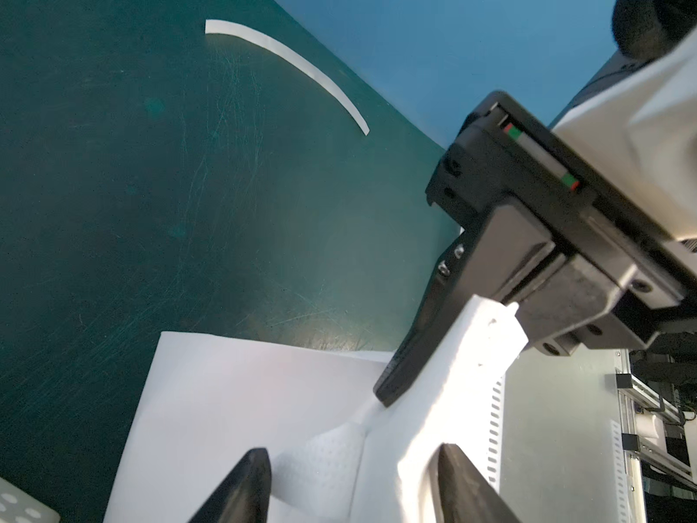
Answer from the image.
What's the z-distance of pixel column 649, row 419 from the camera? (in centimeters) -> around 58.7 cm
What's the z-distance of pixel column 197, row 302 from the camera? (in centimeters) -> around 25.5 cm
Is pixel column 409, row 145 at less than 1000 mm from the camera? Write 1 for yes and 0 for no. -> 1
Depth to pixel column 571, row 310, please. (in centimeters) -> around 9.8 cm
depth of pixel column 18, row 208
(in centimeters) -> around 21.7 cm
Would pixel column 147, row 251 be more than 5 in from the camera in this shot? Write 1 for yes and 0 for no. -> 1
